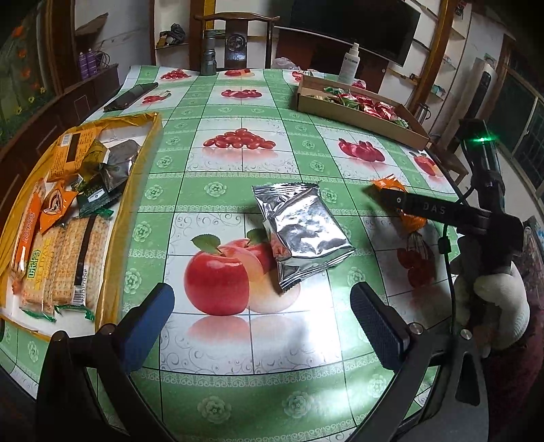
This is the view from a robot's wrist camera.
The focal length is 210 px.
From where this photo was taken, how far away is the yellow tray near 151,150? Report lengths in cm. ~21.1 cm
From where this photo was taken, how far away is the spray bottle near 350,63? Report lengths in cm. ~42.2 cm
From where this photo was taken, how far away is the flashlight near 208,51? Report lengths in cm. ~42.9 cm
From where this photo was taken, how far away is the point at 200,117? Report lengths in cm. ~30.6 cm
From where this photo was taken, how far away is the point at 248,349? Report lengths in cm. ~12.9 cm
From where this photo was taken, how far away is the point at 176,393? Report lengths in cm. ~10.1 cm
